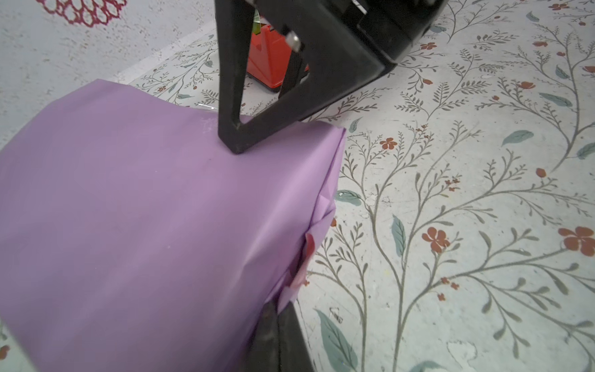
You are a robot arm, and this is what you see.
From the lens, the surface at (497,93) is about 9 inches away.
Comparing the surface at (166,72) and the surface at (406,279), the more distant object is the surface at (166,72).
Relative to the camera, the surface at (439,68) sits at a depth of 11 inches.
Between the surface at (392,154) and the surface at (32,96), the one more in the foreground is the surface at (392,154).
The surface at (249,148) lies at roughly 5 inches from the camera.
